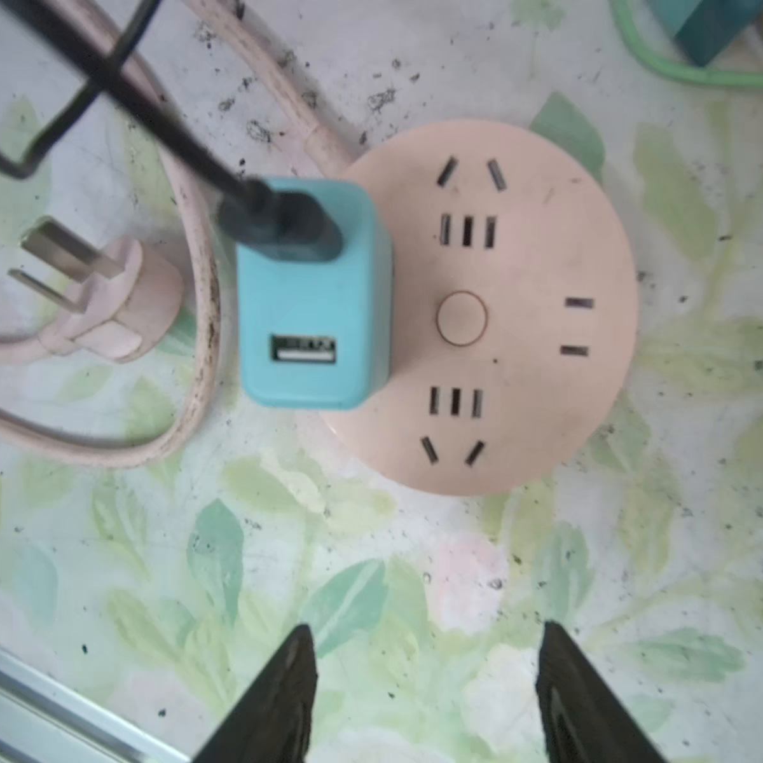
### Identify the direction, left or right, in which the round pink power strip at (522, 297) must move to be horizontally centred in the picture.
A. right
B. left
B.

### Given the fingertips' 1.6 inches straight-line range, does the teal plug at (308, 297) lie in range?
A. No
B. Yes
A.

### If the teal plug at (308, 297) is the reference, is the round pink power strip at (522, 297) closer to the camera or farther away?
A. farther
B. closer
A.

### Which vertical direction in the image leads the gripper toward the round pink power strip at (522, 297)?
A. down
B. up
B.

